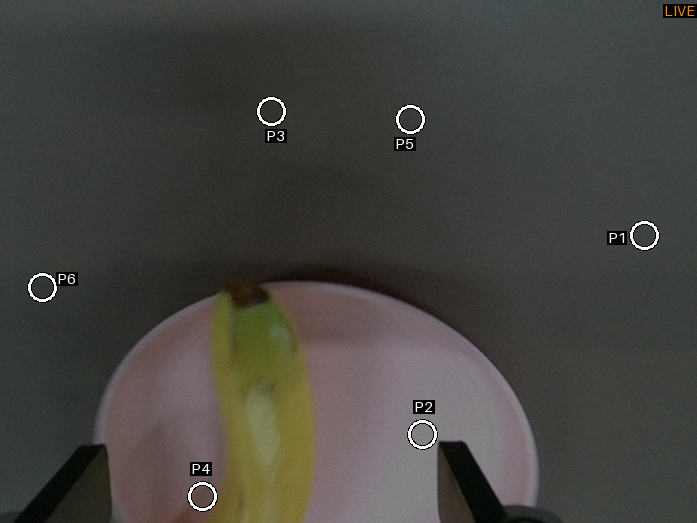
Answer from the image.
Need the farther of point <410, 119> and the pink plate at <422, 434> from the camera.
the pink plate at <422, 434>
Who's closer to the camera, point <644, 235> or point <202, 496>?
point <644, 235>
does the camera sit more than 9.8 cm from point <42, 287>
yes
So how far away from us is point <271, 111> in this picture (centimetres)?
21.0 cm
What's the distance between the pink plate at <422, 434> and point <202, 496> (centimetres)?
11.3 cm
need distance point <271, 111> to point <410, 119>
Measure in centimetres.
5.3 cm
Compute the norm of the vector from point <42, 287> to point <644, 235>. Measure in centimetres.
25.7 cm
